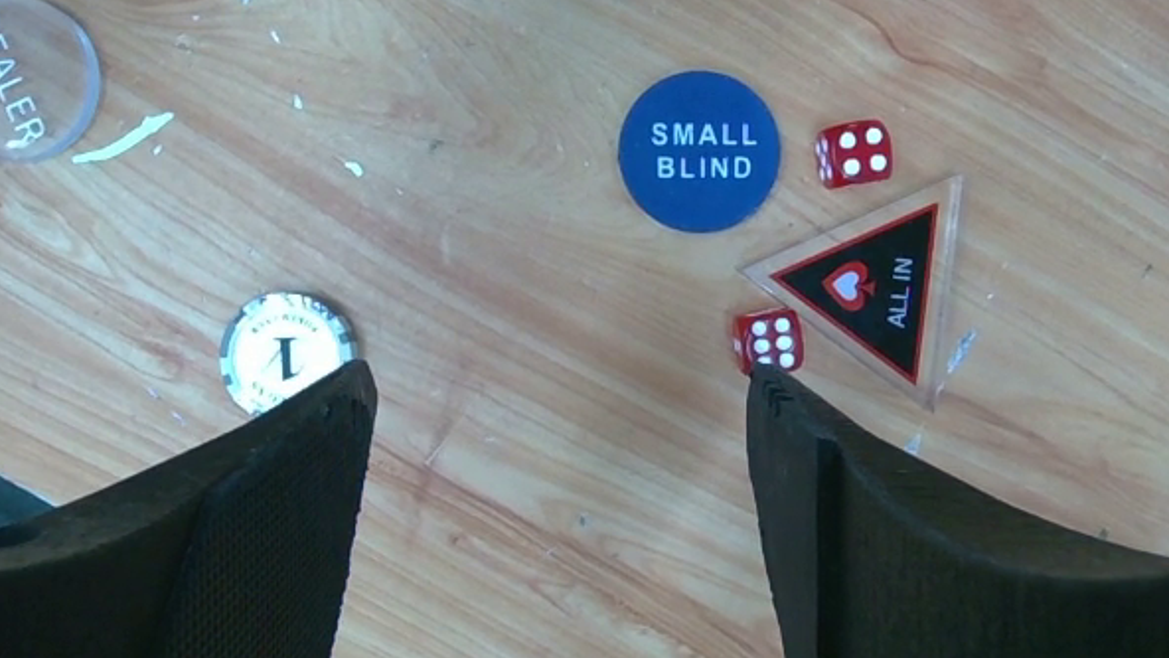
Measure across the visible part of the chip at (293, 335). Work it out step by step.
Real size ~ 3.9 cm
Opposite edges: (222, 377), (335, 312)
Size in the image = sqrt((335 - 222)**2 + (377 - 312)**2) = 130 px
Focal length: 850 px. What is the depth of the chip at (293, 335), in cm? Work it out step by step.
Depth = focal length * real size / size in the image = 850 * 3.9 / 130 = 25.5 cm
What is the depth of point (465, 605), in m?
0.260
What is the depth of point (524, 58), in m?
0.255
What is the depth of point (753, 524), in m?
0.258
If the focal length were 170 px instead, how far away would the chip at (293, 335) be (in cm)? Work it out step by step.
Depth = focal length * real size / size in the image = 170 * 3.9 / 130 = 5.1 cm
